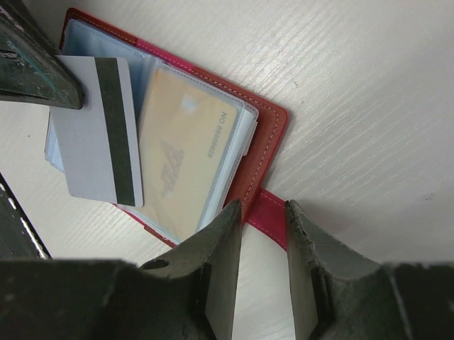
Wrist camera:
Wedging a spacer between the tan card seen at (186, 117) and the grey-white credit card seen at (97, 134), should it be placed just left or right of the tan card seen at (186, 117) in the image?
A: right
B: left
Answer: B
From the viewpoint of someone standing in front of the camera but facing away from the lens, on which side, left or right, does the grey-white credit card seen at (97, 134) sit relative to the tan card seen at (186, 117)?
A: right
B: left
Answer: B
